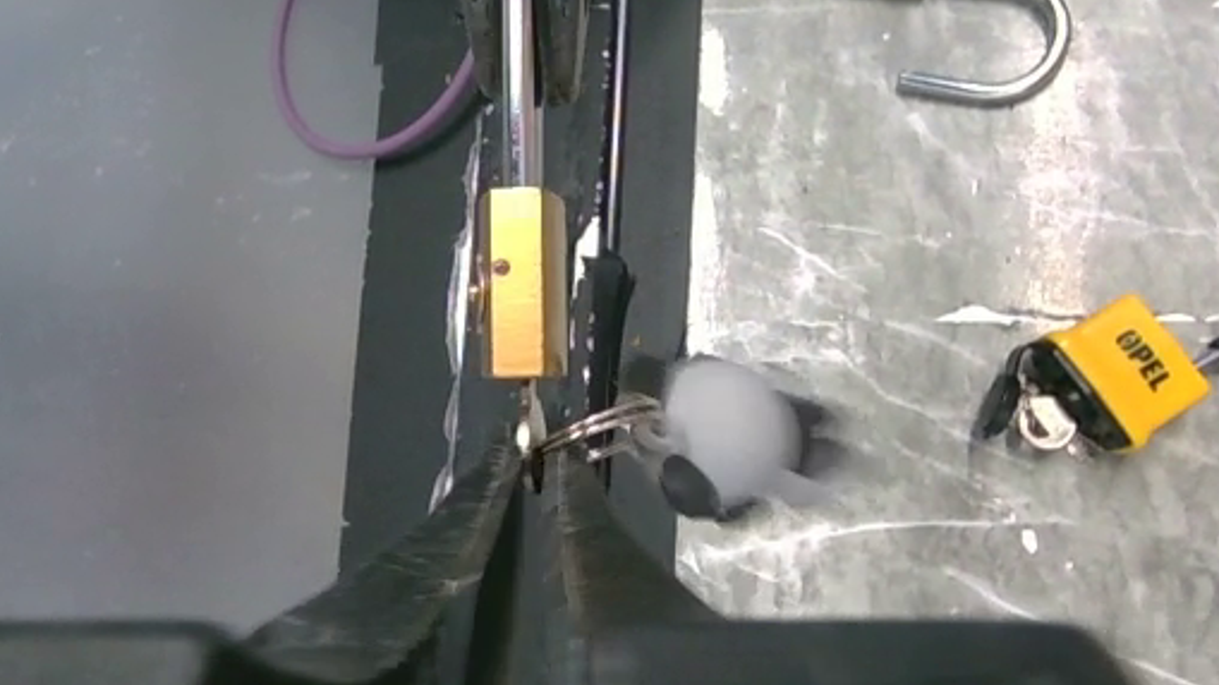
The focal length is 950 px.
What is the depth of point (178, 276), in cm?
49.5
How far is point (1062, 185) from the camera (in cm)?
36.8
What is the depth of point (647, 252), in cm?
42.0
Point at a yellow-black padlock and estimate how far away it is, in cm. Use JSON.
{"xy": [1112, 377], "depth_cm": 32.3}
